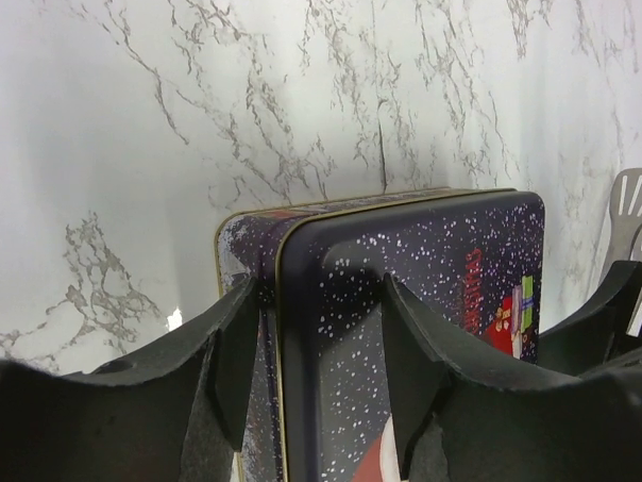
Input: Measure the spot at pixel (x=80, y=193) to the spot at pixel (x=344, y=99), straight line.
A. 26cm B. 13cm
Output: B
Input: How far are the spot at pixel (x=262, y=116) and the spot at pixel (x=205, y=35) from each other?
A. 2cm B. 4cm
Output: B
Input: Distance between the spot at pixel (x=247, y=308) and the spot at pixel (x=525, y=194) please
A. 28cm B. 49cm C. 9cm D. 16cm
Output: D
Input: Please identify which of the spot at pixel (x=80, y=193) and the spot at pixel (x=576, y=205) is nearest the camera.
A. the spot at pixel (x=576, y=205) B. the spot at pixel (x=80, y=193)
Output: B
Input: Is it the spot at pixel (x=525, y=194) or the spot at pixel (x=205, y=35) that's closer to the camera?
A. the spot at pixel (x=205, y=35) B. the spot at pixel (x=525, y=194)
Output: A
